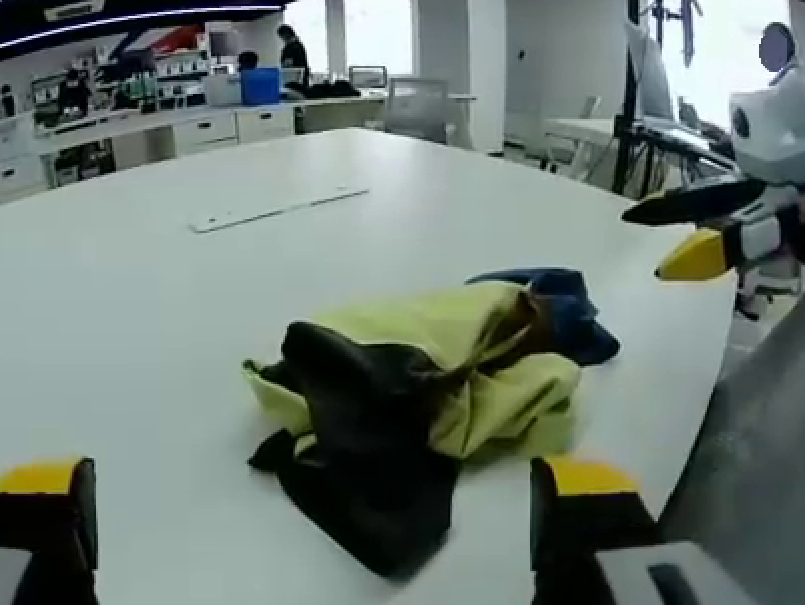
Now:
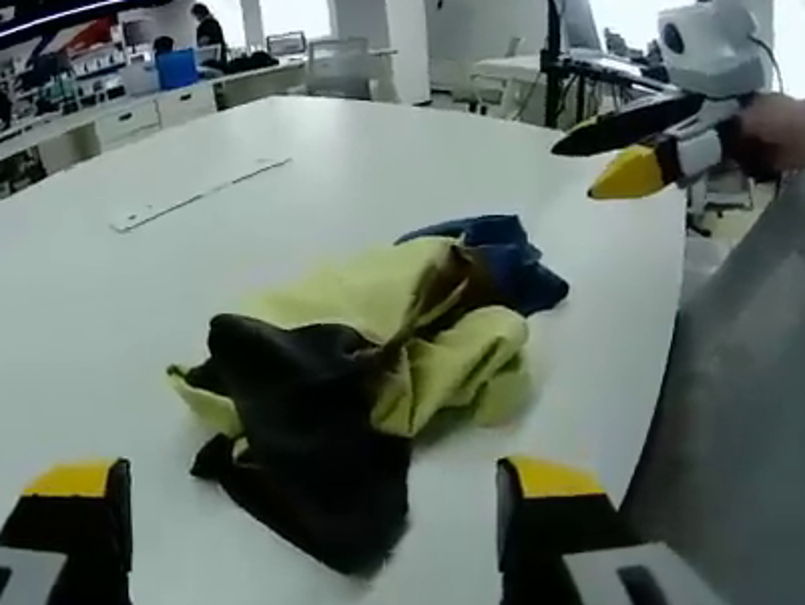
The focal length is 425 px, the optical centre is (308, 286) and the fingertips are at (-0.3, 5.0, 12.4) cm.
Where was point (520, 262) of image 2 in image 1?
[579, 316]
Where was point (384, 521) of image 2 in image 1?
[427, 533]
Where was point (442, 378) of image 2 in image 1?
[497, 410]
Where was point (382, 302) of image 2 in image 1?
[451, 333]
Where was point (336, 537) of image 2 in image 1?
[381, 540]
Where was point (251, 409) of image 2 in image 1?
[322, 408]
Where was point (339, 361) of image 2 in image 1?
[407, 378]
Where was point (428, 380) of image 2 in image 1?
[484, 410]
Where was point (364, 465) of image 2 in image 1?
[417, 476]
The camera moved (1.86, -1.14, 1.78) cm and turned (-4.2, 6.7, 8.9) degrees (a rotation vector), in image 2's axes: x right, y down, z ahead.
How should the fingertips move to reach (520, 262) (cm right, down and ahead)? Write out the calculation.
In image 1: (579, 316)
Lens distortion: large, but it has little effect on this depth
With the camera's turn undone = (579, 316) rotated by (4.2, -6.7, -8.9) degrees = (513, 248)
Parallax in y = 248 − 262 = -14 px
Pixels from centre = 248 − 286 = -38 px
Depth = (focal length × move down − pixels from centre × move ahead) ÷ parallax = (425 × (-1.14) − (-38) × 1.78) ÷ (-14) = (-484.5 − (-67.64)) ÷ (-14) = -416.86 ÷ (-14) = 29.8 cm
Right of the camera ≈ 16.4 cm
Down from the camera ≈ -1.8 cm
Offset = (right, down, depth) − fingertips = (16.4, -1.8, 29.8) − (-0.3, 5.0, 12.4) = (16.7, -6.8, 17.4) cm
Is that point where the fingertips would close? no
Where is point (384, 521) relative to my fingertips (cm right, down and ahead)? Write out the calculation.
In image 1: (427, 533)
Lens distortion: too large to triangulate
Depth ≈ 17.2 cm
Right of the camera ≈ 3.5 cm
Down from the camera ≈ 10.8 cm
Offset = (right, down, depth) − fingertips = (3.5, 10.8, 17.2) − (-0.3, 5.0, 12.4) = (3.8, 5.8, 4.8) cm
Is that point where the fingertips would close? no
